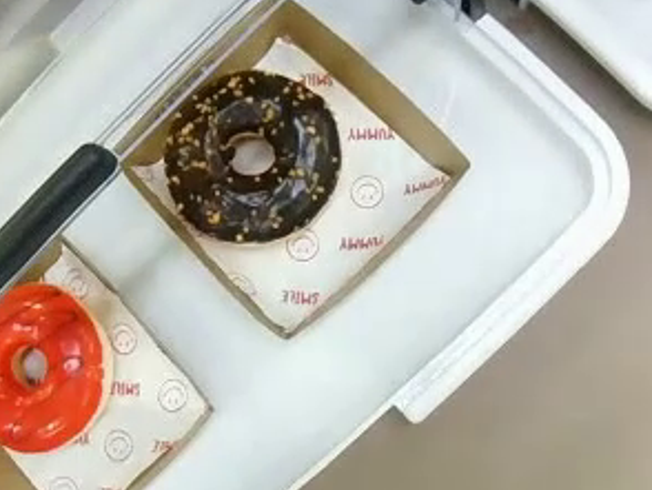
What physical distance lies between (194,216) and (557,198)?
19.3 centimetres

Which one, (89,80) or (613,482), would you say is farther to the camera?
(613,482)

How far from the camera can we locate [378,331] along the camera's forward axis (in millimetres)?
423

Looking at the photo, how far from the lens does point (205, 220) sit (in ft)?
1.359

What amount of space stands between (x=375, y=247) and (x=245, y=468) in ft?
0.454

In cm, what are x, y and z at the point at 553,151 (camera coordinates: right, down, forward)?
(12.2, -5.1, 41.9)

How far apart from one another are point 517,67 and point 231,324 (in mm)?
208

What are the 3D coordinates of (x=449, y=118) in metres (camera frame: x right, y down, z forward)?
(0.068, -0.069, 0.431)

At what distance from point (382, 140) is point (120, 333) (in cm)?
17.8

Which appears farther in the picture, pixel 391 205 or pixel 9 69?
pixel 391 205

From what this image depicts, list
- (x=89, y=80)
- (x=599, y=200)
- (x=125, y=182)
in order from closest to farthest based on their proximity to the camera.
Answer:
(x=89, y=80)
(x=599, y=200)
(x=125, y=182)

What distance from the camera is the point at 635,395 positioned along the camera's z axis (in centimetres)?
41.1

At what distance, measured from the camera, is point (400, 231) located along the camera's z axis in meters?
0.424

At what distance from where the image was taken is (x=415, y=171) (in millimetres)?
431

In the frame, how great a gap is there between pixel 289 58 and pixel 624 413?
0.873 feet

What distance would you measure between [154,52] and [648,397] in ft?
1.022

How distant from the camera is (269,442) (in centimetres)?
42.1

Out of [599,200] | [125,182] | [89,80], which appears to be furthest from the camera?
[125,182]

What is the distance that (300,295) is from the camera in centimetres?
42.8

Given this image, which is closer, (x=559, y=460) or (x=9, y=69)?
(x=9, y=69)

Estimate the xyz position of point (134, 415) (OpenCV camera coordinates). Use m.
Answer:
(-0.105, 0.094, 0.429)

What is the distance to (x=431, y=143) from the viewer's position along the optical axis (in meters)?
0.420

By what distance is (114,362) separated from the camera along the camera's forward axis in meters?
0.431
